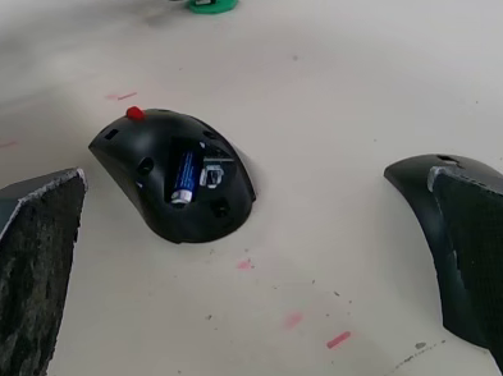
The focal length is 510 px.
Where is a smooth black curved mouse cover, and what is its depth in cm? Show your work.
Pixel: (140, 148)
Edge pixels: (136, 205), (223, 138)
Span in pixels = sqrt((223 - 136)^2 + (205 - 138)^2) = 110 px
Actual span ≈ 5.8 cm
Depth = focal length * actual span / span in pixels = 510 * 5.8 / 110 = 26.9 cm
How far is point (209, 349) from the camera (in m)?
0.202
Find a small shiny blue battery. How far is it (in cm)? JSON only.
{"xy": [188, 172], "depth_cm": 25.6}
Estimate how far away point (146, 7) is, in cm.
49.2
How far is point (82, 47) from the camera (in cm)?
42.8
